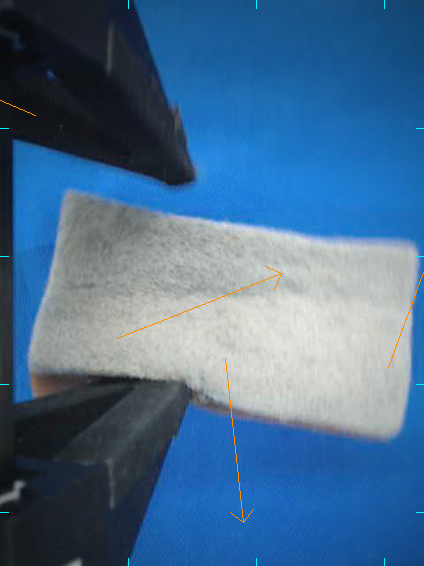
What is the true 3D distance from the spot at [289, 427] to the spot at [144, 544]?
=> Roughly 2.4 in in a straight line.
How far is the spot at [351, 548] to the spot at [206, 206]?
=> roughly 4.9 in
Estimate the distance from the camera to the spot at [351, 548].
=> The spot at [351, 548] sits about 7.6 in away.
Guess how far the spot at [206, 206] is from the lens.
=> The spot at [206, 206] sits about 7.5 in away.
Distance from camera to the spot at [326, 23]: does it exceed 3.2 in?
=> yes
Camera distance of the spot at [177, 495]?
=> It's about 7.3 in away.
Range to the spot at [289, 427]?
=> That's 7.5 in.
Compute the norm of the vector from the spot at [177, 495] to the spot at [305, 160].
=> It comes to 4.7 in.
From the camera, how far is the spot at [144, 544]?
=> Around 7.3 in.
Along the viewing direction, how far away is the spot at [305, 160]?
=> 7.7 in from the camera.
